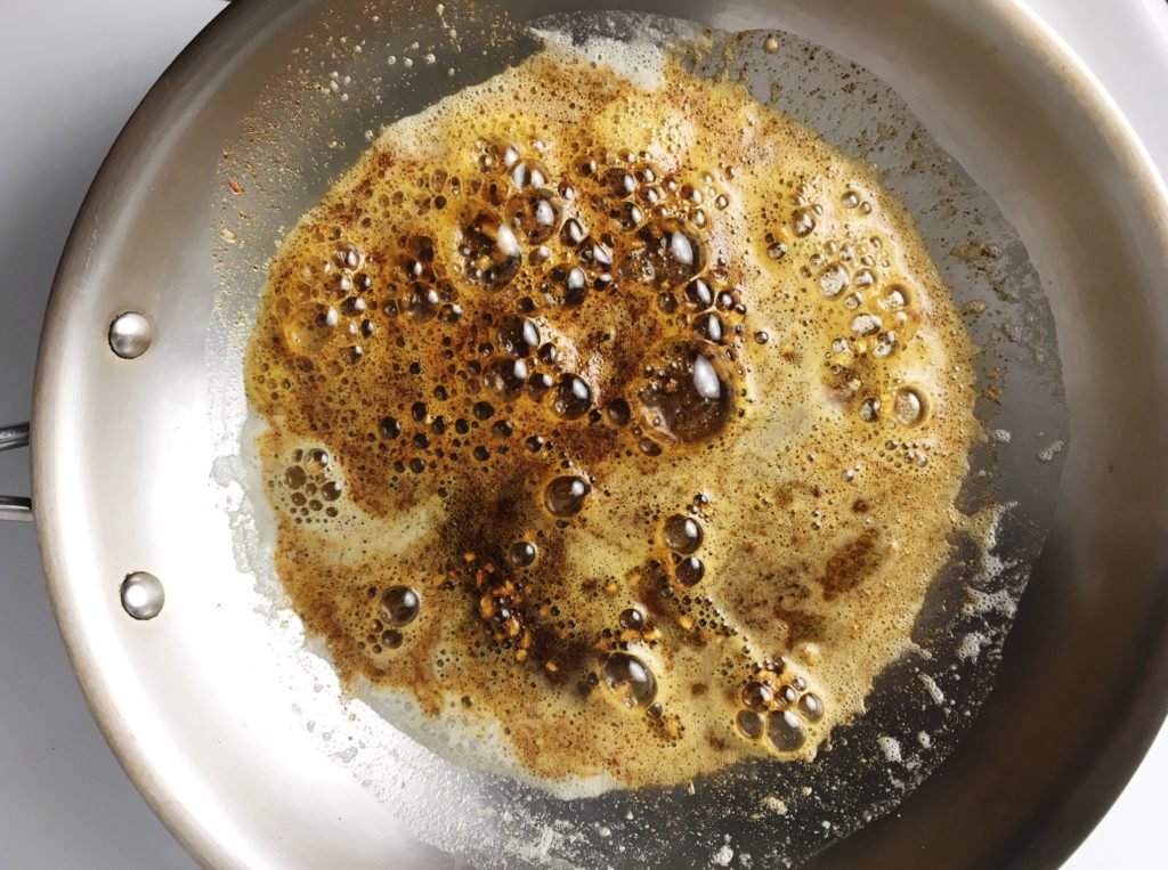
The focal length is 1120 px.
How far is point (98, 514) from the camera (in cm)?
23.5
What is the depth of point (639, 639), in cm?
25.7
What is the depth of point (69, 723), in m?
0.251
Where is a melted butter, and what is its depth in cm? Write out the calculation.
Location: (610, 423)
Edge pixels: (341, 184), (884, 663)
Size in the image = sqrt((884 - 341)^2 + (663 - 184)^2) = 724 px
Actual size: about 16.5 cm
Distance from the camera = focal length * actual size / size in the image = 1120 * 16.5 / 724 = 25.5 cm
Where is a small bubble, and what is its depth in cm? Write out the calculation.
Location: (690, 396)
Edge pixels: (679, 440), (702, 350)
Size in the image = sqrt((702 - 679)^2 + (440 - 350)^2) = 93 px
Actual size: about 2.1 cm
Distance from the camera = focal length * actual size / size in the image = 1120 * 2.1 / 93 = 25.3 cm
